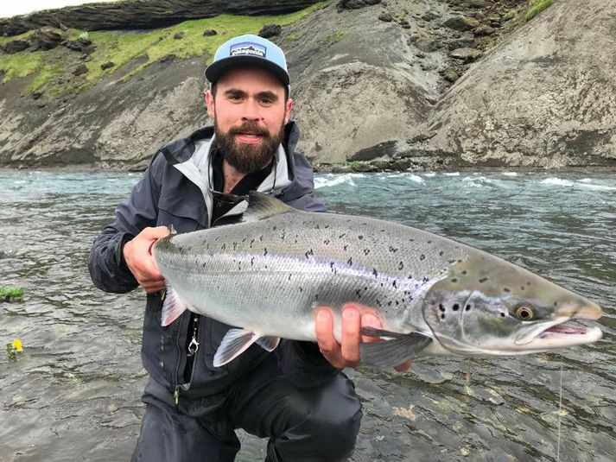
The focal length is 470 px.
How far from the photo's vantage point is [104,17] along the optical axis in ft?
204

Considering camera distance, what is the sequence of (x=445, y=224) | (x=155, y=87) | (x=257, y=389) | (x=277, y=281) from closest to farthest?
(x=277, y=281) < (x=257, y=389) < (x=445, y=224) < (x=155, y=87)

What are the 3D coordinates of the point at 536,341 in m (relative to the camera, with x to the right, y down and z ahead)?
(1.03, 0.50, 2.12)

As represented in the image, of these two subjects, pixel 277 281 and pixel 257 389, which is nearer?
pixel 277 281

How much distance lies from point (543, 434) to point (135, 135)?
38.4 m

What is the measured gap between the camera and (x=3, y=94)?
1996 inches

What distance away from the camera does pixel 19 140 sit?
4216 cm

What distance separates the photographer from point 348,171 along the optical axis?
1009 inches

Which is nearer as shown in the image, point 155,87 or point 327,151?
point 327,151

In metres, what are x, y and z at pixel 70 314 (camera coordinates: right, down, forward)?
(-3.01, 1.06, 5.96)

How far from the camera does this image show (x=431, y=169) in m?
24.6

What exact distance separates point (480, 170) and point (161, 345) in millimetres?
23033

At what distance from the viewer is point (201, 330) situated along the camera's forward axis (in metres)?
3.02

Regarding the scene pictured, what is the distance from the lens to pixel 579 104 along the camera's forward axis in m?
25.3

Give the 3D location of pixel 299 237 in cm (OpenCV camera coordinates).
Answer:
(-5, 3, 270)

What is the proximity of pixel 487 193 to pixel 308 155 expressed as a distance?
15.6 meters

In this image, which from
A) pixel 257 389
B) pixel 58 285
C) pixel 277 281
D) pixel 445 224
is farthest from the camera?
pixel 445 224

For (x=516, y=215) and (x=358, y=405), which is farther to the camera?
(x=516, y=215)

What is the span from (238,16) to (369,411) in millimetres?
60107

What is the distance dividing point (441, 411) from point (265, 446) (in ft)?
4.94

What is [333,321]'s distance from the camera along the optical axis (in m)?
2.48

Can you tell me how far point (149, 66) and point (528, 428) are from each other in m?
48.1

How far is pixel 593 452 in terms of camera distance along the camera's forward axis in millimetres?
3373
